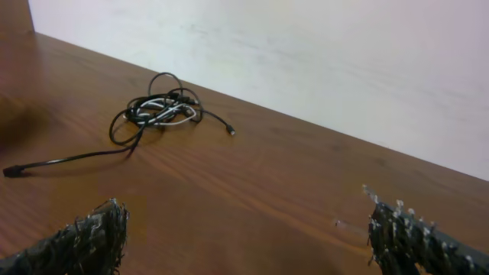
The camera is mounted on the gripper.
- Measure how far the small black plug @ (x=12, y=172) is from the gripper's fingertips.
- Looks like 0.360 m.
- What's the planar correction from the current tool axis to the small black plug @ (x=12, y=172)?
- It's 0.291 m to the left and 0.099 m down.
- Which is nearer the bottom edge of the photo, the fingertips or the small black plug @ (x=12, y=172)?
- The fingertips are closer to the bottom edge than the small black plug @ (x=12, y=172).
